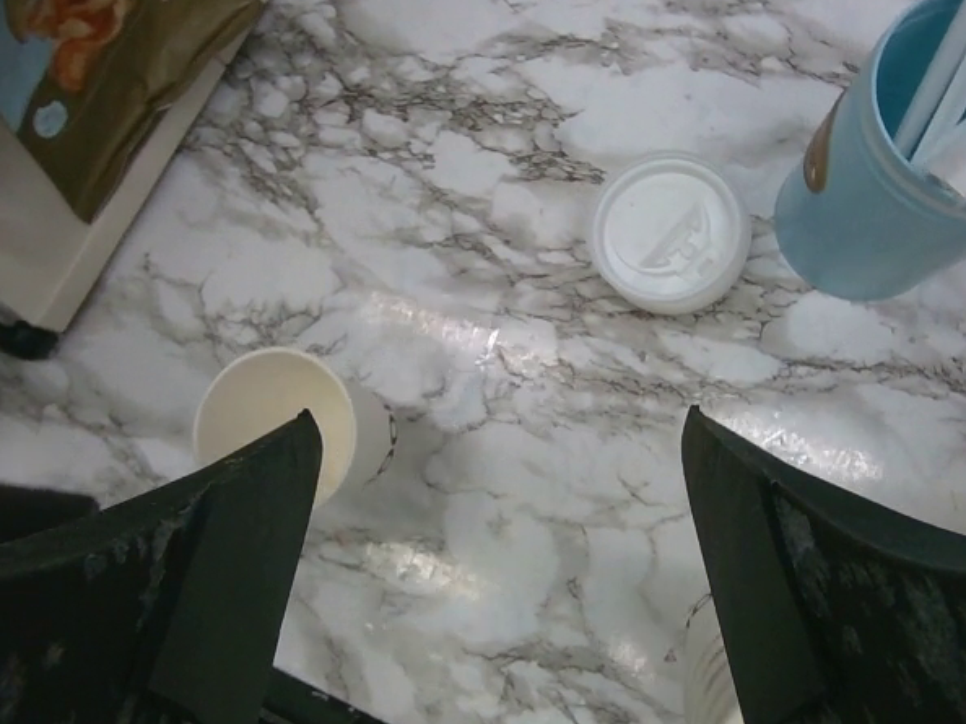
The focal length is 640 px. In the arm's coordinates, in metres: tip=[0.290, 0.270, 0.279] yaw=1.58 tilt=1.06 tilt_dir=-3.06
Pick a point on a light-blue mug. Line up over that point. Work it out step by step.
Light-blue mug: pixel (869, 225)
Going straight down, the gripper lands at: (570, 457)
Error right in the picture ~ 0.153 m
Error up in the picture ~ 0.105 m
Picture right, in the arm's axes = (cos(yaw), sin(yaw)) = (cos(1.58), sin(1.58)) = (-0.009, 1.000)
Picture up, in the arm's axes = (-sin(yaw), cos(yaw)) = (-1.000, -0.009)
Move = error right * picture right + error up * picture up = 0.153 * (-0.009, 1.000) + 0.105 * (-1.000, -0.009) = (-0.106, 0.152) m
New position = tip + move = (0.290, 0.270) + (-0.106, 0.152) = (0.184, 0.422) m
Length of the move = sqrt((-0.106)**2 + 0.152**2) = 0.185 m
Already lined up (within 0.02 m)? 0.185 >= 0.02, so no
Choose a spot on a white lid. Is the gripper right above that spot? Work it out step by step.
White lid: pixel (670, 239)
Going straight down, the gripper lands at: (570, 457)
Error right in the picture ~ 0.066 m
Error up in the picture ~ 0.127 m
Picture right, in the arm's axes = (cos(yaw), sin(yaw)) = (cos(1.58), sin(1.58)) = (-0.009, 1.000)
Picture up, in the arm's axes = (-sin(yaw), cos(yaw)) = (-1.000, -0.009)
Move = error right * picture right + error up * picture up = 0.066 * (-0.009, 1.000) + 0.127 * (-1.000, -0.009) = (-0.128, 0.065) m
New position = tip + move = (0.290, 0.270) + (-0.128, 0.065) = (0.162, 0.335) m
Length of the move = sqrt((-0.128)**2 + 0.065**2) = 0.144 m
Lined up (within 0.02 m)? 0.144 >= 0.02, so no
